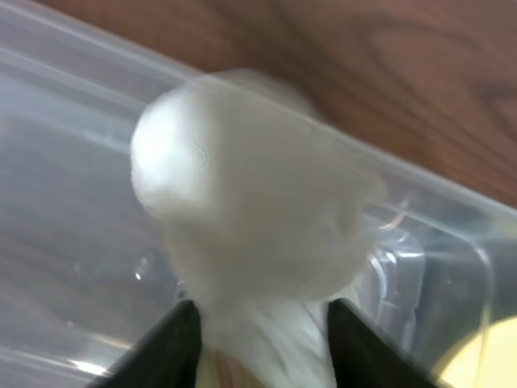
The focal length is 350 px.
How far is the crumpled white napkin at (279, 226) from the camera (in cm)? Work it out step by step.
Physical span ≈ 14.2 cm
Edge pixels: (175, 274), (381, 180)
Span in pixels = √((381 - 175)² + (274 - 180)²) = 226 px
Depth = focal length × physical span / span in pixels = 350 × 14.2 / 226 = 22.0 cm
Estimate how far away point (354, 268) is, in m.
0.216
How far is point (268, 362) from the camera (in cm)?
19.2
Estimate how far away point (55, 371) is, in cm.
17.3
